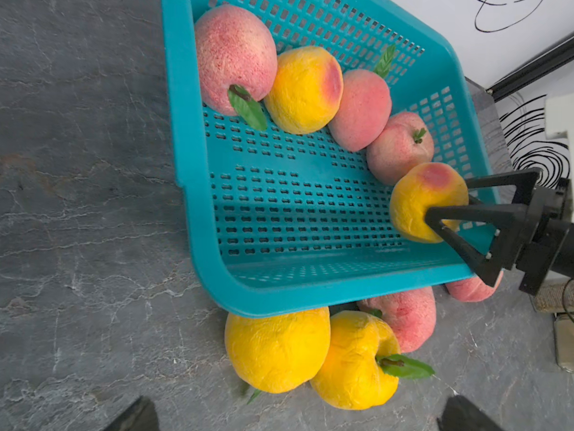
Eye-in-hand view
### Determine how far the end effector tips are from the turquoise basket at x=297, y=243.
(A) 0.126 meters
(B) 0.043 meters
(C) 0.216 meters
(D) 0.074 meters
C

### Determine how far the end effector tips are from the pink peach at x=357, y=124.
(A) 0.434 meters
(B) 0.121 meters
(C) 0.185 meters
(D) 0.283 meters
D

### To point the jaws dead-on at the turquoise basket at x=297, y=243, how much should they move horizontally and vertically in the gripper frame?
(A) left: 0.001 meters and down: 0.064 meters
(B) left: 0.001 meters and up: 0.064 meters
A

